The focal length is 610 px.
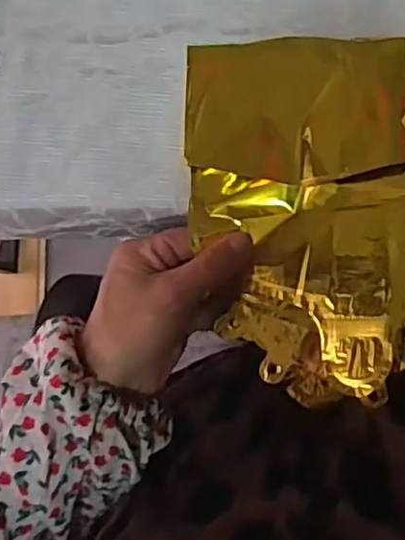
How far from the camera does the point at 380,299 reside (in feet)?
1.048

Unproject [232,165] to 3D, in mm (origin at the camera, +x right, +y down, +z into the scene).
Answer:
(19, -63, 360)

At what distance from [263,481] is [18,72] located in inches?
11.61

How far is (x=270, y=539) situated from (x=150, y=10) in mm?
325

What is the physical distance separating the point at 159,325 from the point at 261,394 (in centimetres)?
12.7

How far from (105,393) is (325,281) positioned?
0.129 m

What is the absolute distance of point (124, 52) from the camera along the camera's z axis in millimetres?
400

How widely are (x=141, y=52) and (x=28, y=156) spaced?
9.7cm

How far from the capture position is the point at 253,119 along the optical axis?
1.173 ft

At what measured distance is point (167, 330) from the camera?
1.134 ft

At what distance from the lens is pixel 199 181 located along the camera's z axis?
36.8 centimetres

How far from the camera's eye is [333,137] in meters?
0.343

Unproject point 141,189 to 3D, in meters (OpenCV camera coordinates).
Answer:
(-0.034, -0.050, 0.378)

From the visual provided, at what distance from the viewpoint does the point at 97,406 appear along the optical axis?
326mm

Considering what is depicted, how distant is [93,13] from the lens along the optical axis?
0.409m

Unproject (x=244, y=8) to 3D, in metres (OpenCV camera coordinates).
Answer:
(0.028, -0.175, 0.392)

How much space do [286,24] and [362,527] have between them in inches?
11.82

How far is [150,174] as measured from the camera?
37.7cm
